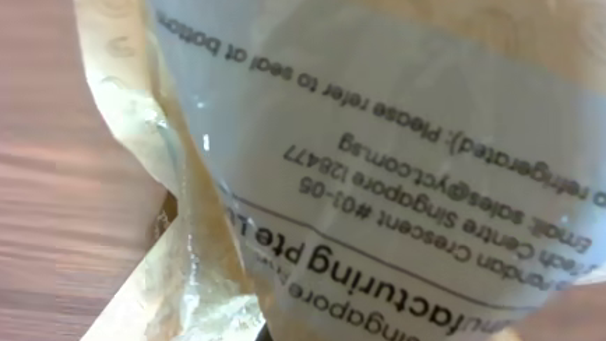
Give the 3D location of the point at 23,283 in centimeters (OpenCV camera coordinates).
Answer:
(-12.0, 4.8, 20.2)

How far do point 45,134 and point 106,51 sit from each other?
4.8 cm

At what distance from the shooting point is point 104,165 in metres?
0.17

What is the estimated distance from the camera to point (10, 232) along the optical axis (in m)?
0.19

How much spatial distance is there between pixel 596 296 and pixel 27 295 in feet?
0.79

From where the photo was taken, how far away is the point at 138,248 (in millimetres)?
187

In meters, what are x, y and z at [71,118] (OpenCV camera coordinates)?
(-0.082, -0.019, 0.162)

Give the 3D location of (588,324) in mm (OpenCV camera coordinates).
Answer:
(119, 64, 187)

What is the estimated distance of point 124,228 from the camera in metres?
0.18

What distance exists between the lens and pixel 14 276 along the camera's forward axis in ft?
0.66

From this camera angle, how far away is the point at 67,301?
205mm

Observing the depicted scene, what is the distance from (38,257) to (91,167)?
54mm

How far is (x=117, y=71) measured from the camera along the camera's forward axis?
14.1 centimetres

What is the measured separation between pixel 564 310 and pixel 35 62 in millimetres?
221

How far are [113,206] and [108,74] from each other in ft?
0.19

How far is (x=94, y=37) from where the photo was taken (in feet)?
0.46

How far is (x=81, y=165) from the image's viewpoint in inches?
6.73
